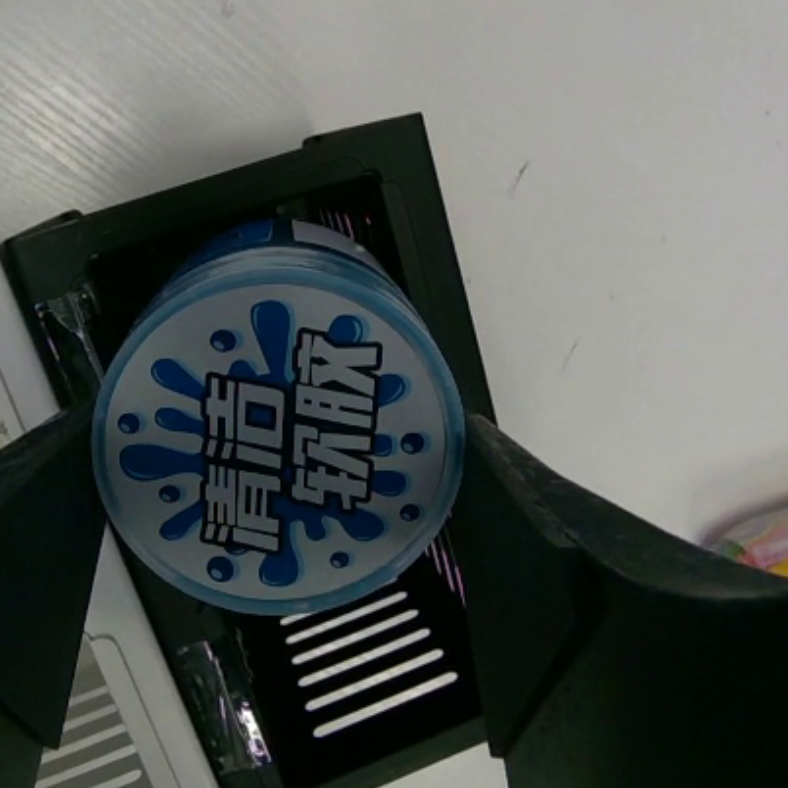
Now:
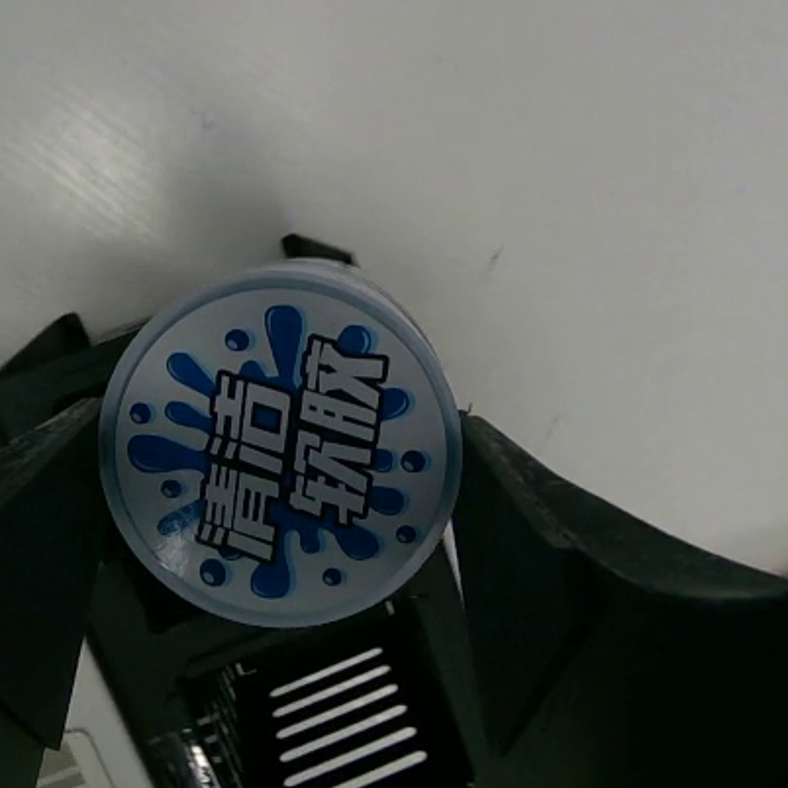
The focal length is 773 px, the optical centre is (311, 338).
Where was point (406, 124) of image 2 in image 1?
[438, 23]
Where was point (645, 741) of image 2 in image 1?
on the gripper
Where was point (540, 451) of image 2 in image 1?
[557, 379]
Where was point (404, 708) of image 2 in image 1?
[427, 632]
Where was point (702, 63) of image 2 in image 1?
out of view
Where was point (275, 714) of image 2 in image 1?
[289, 640]
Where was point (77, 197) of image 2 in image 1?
[85, 81]
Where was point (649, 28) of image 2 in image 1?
out of view
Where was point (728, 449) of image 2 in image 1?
[741, 383]
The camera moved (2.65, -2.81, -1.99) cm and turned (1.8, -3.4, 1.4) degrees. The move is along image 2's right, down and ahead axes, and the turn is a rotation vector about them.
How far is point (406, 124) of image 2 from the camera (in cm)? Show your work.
Match in image 1: (438, 23)
Lens distortion: small
Corrected for the turn = (438, 23) rotated by (-1.8, 3.4, -1.4) degrees = (476, 44)
Disparity in y = 44 - 124 = -80 px
Pixels from centre = 44 - 338 = -294 px
Depth = (focal length * move down - pixels from centre * move ahead) / disparity = (773 * (-2.81) - (-294) * (-1.99)) / (-80) = (-2172.13 - 585.06) / (-80) = -2757.19 / (-80) = 34.5 cm
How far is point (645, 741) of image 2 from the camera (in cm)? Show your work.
Match in image 1: it moves with the camera, so can't triangulate
Depth by eye ~ 6.5 cm
